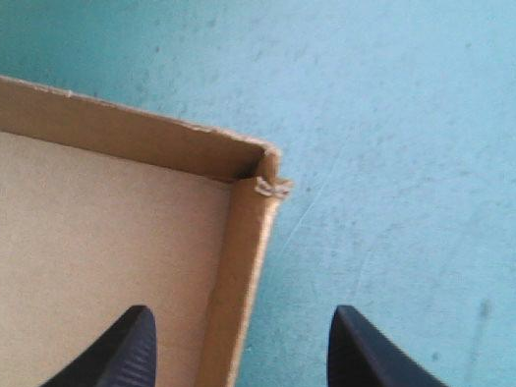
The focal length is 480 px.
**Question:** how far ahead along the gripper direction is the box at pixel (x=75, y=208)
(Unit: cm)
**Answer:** 14.1 centimeters.

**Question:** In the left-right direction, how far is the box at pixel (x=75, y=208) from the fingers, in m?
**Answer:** 0.087 meters left.

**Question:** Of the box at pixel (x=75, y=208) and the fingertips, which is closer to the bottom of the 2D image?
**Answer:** The fingertips.

